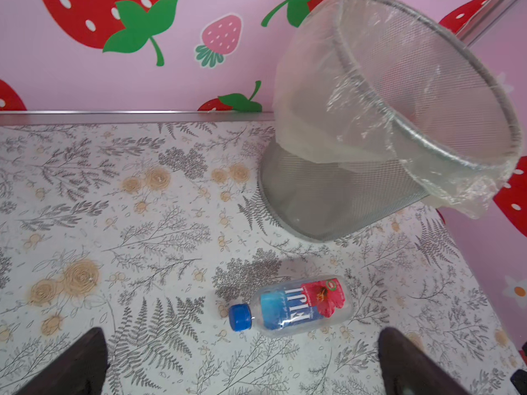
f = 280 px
If we only count the gripper's forward direction, how far is the bottle at (294, 306) from the fingertips (inches)? A rough figure will do.
Roughly 8 inches
